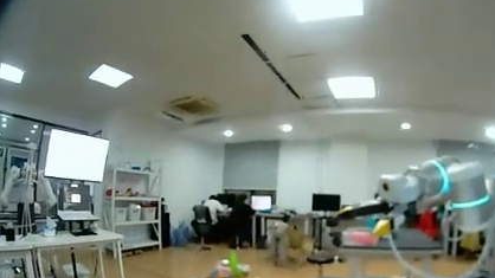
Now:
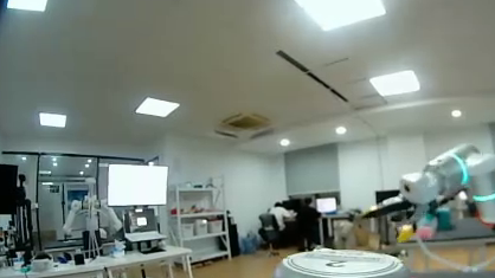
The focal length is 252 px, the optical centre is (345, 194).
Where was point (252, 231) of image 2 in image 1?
[185, 222]
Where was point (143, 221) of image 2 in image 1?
[77, 199]
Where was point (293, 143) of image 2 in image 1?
[236, 135]
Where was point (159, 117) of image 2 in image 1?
[110, 87]
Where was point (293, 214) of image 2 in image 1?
[227, 209]
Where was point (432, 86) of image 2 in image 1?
[387, 96]
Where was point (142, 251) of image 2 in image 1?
[73, 232]
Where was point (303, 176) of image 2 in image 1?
[241, 171]
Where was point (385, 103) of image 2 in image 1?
[336, 106]
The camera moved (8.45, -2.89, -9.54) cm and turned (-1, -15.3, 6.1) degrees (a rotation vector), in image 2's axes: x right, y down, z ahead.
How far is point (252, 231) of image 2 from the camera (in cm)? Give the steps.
Same point in image 1: (185, 222)
Lens distortion: too large to triangulate
Depth ≈ 526.7 cm
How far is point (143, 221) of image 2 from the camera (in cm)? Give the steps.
Same point in image 1: (77, 199)
Lens distortion: too large to triangulate
Depth ≈ 168.9 cm
